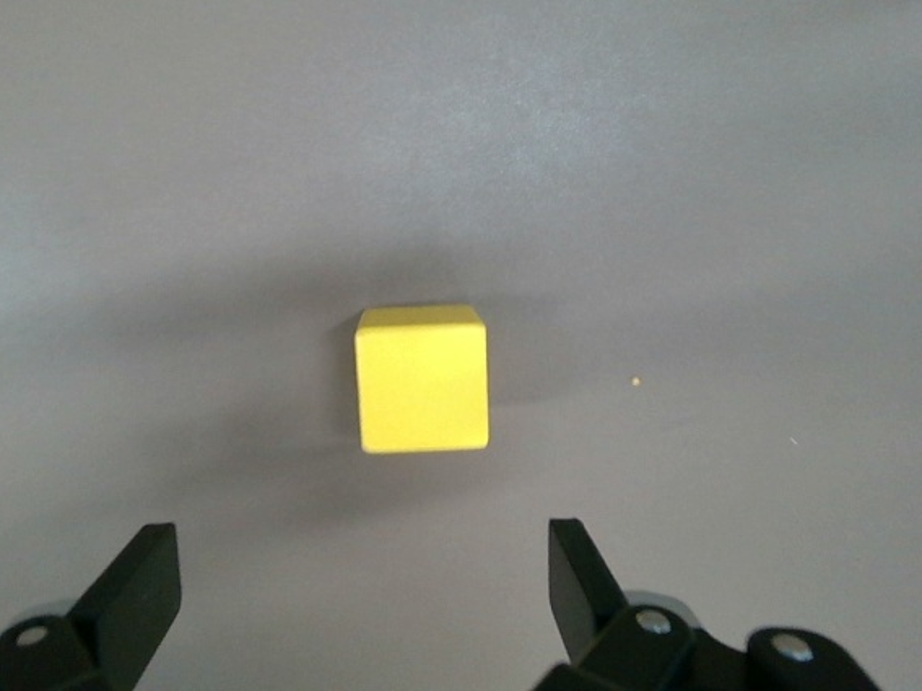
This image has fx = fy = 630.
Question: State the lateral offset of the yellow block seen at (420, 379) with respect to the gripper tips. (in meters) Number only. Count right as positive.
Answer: 0.017

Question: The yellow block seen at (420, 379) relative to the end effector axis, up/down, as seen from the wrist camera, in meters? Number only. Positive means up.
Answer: 0.021

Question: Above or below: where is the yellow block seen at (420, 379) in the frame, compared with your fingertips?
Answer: above

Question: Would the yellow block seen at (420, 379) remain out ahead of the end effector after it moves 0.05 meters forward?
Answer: yes

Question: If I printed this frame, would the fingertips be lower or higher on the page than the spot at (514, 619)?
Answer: higher

